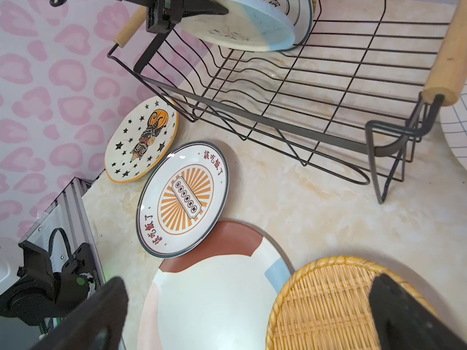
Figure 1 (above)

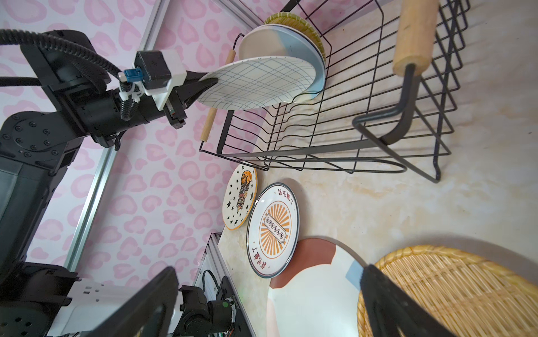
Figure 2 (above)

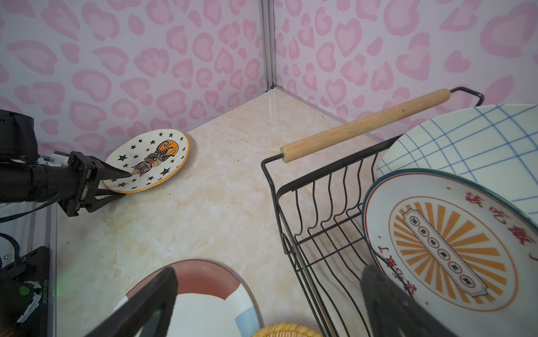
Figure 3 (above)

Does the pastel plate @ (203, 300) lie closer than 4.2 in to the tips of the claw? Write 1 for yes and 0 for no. 0
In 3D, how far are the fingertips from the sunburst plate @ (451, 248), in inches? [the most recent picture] 9.5
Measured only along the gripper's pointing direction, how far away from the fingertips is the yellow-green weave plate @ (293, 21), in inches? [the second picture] 15.5
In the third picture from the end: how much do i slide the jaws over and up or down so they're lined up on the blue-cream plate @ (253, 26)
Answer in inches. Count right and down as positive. 0.6, -2.9
